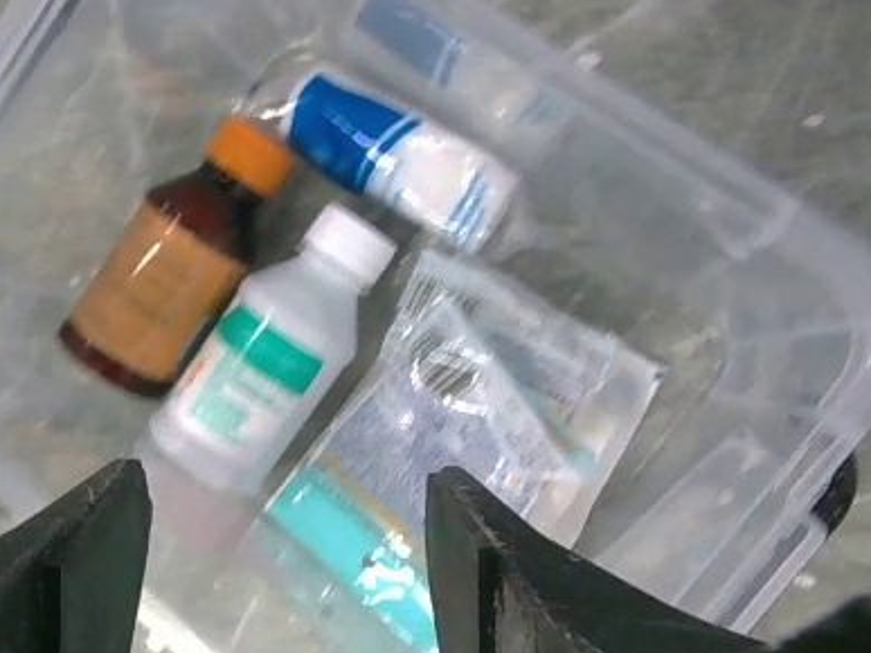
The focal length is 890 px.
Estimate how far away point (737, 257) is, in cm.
29.8
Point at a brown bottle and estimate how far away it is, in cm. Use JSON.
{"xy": [176, 266], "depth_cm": 29.5}
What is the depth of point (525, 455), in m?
0.27
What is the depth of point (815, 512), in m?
0.29
